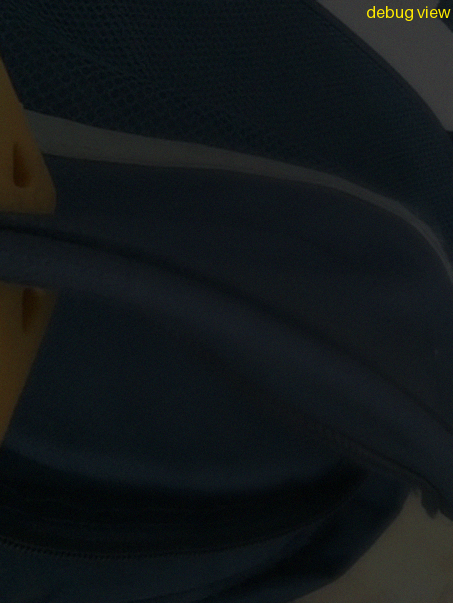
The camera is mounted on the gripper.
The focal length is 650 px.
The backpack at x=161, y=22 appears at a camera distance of 16cm.
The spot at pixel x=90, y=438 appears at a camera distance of 19cm.
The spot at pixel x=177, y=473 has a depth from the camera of 21cm.
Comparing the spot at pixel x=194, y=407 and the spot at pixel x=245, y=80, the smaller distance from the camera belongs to the spot at pixel x=245, y=80.
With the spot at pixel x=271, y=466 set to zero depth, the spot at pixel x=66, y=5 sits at -7cm.
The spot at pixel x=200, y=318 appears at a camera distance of 7cm.
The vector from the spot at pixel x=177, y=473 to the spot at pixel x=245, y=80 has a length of 12cm.
